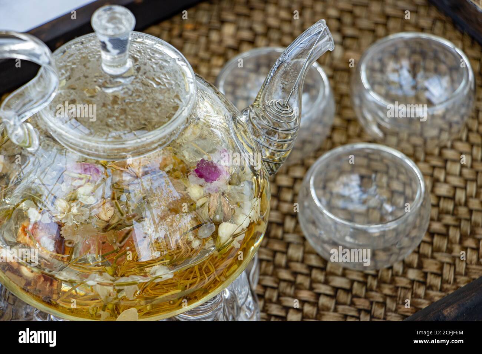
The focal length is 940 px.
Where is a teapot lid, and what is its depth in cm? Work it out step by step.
Position in the image: (118, 90)
Edge pixels: (68, 147), (163, 41)
Apparent size = sqrt((163 - 68)^2 + (147 - 41)^2) = 142 px
Actual size: about 6.2 cm
Depth = focal length * actual size / apparent size = 940 * 6.2 / 142 = 41.0 cm
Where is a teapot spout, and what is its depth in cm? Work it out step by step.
Position in the image: (286, 96)
Edge pixels: (263, 160), (320, 19)
Apparent size = sqrt((320 - 263)^2 + (160 - 19)^2) = 152 px
Actual size: about 7.5 cm
Depth = focal length * actual size / apparent size = 940 * 7.5 / 152 = 46.4 cm
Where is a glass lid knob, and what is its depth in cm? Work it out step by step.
Position in the image: (114, 37)
Edge pixels: (111, 4), (117, 74)
Apparent size = sqrt((117 - 111)^2 + (74 - 4)^2) = 70 px
Actual size: about 2.9 cm
Depth = focal length * actual size / apparent size = 940 * 2.9 / 70 = 38.9 cm
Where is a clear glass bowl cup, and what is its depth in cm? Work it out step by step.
Position in the image: (364, 206)
Edge pixels: (298, 200), (429, 211)
Apparent size = sqrt((429 - 298)^2 + (211 - 200)^2) = 131 px
Actual size: about 8.1 cm
Depth = focal length * actual size / apparent size = 940 * 8.1 / 131 = 58.1 cm
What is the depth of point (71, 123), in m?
0.41
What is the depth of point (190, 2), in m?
0.68
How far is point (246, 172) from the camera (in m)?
0.46
